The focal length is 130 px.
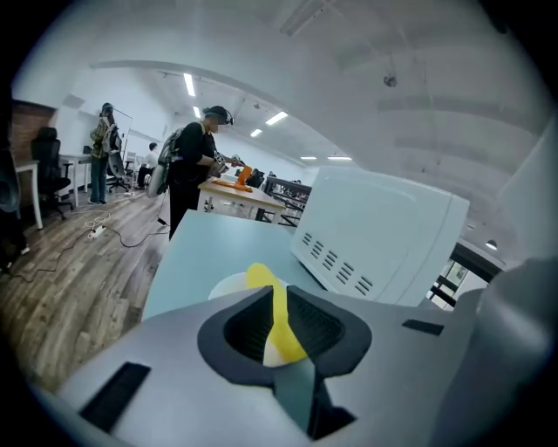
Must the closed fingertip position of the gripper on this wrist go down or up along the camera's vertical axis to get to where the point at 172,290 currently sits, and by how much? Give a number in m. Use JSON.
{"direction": "down", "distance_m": 0.044}

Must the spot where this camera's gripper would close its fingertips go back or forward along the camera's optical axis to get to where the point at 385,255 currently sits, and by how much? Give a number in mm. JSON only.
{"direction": "forward", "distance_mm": 52}

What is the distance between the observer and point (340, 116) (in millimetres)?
2003

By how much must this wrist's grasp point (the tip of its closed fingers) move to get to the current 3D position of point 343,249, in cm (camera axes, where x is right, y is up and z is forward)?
(10.8, 0.5, 11.6)

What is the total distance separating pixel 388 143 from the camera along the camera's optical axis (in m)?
2.64

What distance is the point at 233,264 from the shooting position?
257mm

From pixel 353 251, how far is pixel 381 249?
0.05m

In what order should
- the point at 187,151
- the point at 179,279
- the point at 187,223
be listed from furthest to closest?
1. the point at 187,151
2. the point at 187,223
3. the point at 179,279

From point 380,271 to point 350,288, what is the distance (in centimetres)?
6.0

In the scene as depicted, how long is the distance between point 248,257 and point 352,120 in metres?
3.29

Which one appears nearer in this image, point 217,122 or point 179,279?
point 179,279

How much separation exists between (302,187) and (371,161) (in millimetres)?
2895

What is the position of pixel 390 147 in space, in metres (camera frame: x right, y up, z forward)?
(3.046, 2.098, 2.714)

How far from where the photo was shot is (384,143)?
2.64 metres

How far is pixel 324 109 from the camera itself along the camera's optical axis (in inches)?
72.29

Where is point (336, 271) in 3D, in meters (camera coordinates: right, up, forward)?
(0.107, -0.090, 0.229)

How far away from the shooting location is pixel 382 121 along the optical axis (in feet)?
7.46

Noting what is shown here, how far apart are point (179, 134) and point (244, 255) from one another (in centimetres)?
138.1

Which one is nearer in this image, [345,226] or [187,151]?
[345,226]

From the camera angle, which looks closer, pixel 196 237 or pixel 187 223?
pixel 196 237

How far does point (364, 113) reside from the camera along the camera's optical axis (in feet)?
6.92

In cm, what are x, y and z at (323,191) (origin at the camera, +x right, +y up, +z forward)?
(9.7, 7.1, 28.6)

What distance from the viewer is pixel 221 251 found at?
0.927ft

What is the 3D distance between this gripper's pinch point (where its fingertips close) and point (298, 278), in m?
0.19

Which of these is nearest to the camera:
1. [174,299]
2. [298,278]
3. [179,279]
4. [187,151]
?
[174,299]

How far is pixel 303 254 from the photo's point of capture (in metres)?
0.31

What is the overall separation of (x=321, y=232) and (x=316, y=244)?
0.03 meters
